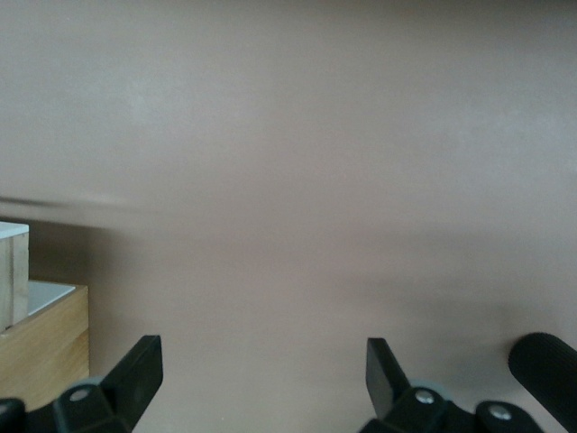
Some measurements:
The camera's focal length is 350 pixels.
**Question:** Would you say pixel (556, 135) lies more than 50in from where the camera is?
**Answer:** no

**Question:** How much distance separates the camera from pixel (403, 75)? Round it.
**Answer:** about 20in

**Question:** Quick check: how far is pixel (279, 182) from pixel (352, 203)? Round it.
**Answer:** about 5in

**Question:** So how far away from us is pixel (450, 167) in this picture? Round it.
**Answer:** about 21in

